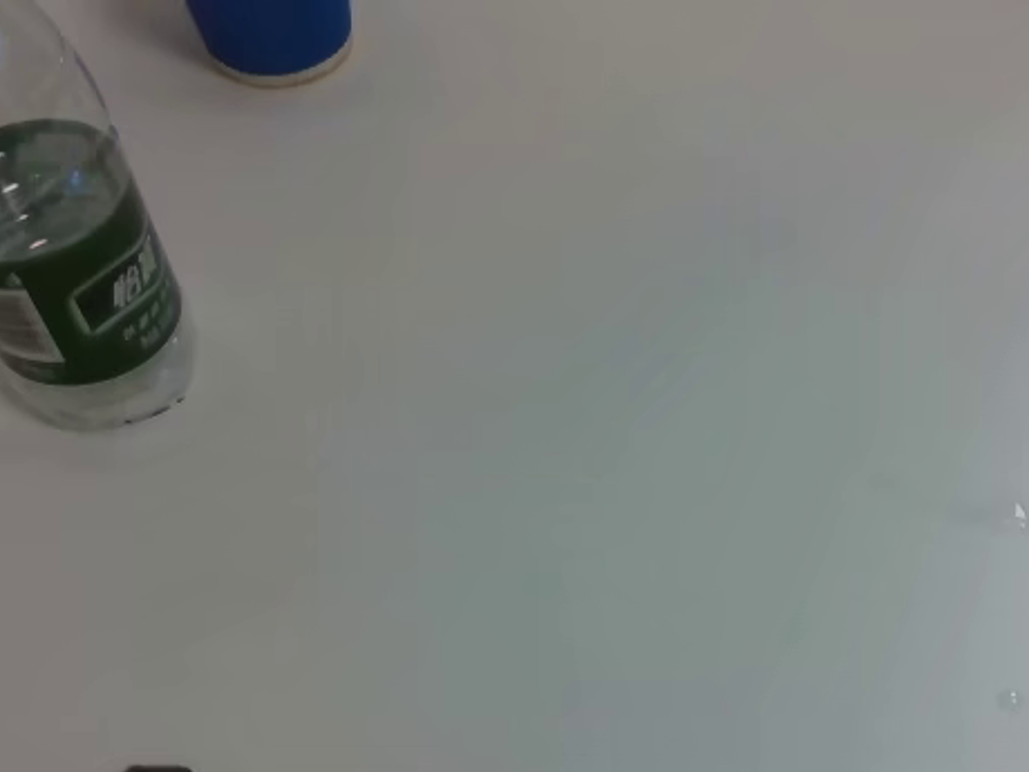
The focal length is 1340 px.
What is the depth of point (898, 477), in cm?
44.0
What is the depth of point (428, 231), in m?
0.497
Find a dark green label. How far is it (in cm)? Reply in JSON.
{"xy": [86, 303], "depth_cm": 39.3}
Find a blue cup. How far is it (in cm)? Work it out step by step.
Pixel: (269, 43)
Endpoints: (204, 42), (350, 42)
Size in pixels = 350 − 204 = 146 px
True size ≈ 5.4 cm
Distance from the camera = focal length × true size / size in pixels = 1340 × 5.4 / 146 = 49.6 cm
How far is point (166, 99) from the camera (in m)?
0.531
